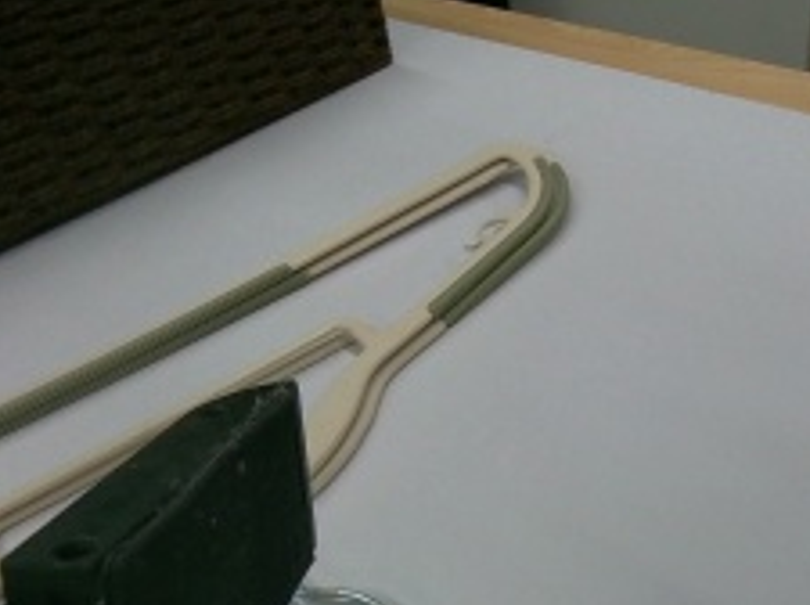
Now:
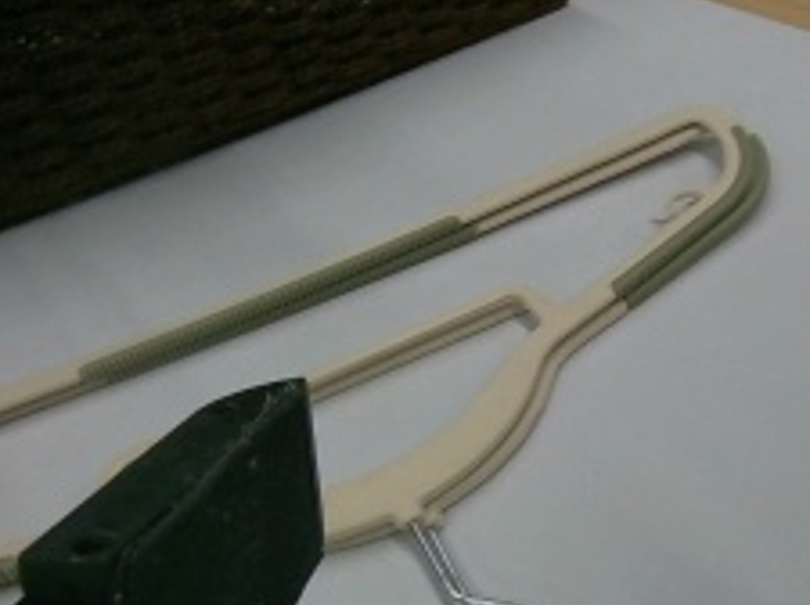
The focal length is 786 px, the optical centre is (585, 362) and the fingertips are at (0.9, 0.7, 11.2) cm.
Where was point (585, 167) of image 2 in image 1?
[405, 207]
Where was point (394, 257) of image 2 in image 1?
[230, 307]
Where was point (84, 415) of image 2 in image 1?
out of view
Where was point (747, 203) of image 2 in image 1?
[550, 222]
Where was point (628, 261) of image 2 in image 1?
[443, 284]
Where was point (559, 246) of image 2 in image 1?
[383, 281]
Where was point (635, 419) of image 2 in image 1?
[453, 420]
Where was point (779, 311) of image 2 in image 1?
[580, 312]
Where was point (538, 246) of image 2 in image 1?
[363, 283]
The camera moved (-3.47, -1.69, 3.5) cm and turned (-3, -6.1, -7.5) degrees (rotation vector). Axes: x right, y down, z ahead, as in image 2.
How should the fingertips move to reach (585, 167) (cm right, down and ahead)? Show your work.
Match in image 1: (405, 207)
Lens distortion: small
With the camera's turn undone = (405, 207) rotated by (3, 6.1, 7.5) degrees = (514, 150)
Parallax in x = 514 - 585 = -71 px
Pixels from centre = 514 - 585 = -71 px
Depth = (focal length * move right - pixels from centre * move ahead) / parallax = (786 * (-3.47) - (-71) * 3.5) / (-71) = (-2727.42 - (-248.5)) / (-71) = -2478.92 / (-71) = 34.9 cm
Right of the camera = (x - centre x) * depth / focal length = (585 - 585) * 34.9 / 786 = 0.0 cm
Down from the camera = (y - centre y) * depth / focal length = (167 - 362) * 34.9 / 786 = -8.7 cm
Offset = (right, down, depth) - fingertips = (0.0, -8.7, 34.9) - (0.9, 0.7, 11.2) = (-0.9, -9.4, 23.7) cm
Would closing now pinch that exact spot? no
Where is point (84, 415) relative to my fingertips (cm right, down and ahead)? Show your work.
Match in image 1: out of view, so can't triangulate
Depth by eye ≈ 26.9 cm
Right of the camera ≈ -17.3 cm
Down from the camera ≈ 1.8 cm
Offset = (right, down, depth) - fingertips = (-17.3, 1.8, 26.9) - (0.9, 0.7, 11.2) = (-18.2, 1.1, 15.7) cm
Would closing now pinch that exact spot? no
